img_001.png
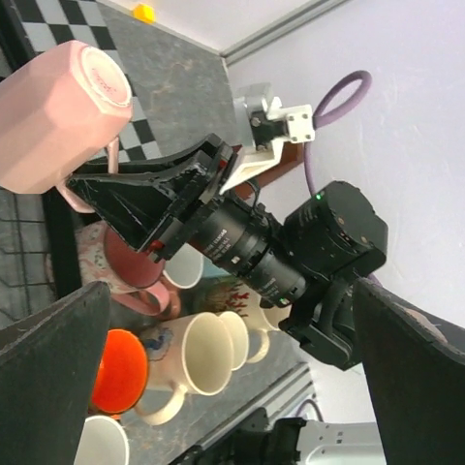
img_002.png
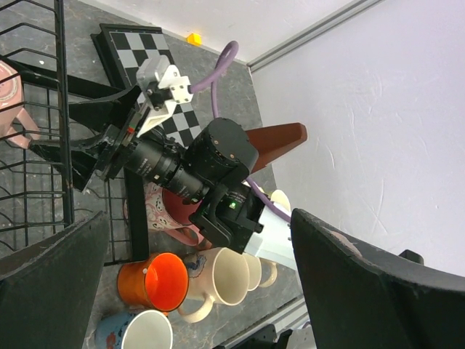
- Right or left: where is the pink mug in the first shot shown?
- Left.
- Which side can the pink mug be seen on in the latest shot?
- Left.
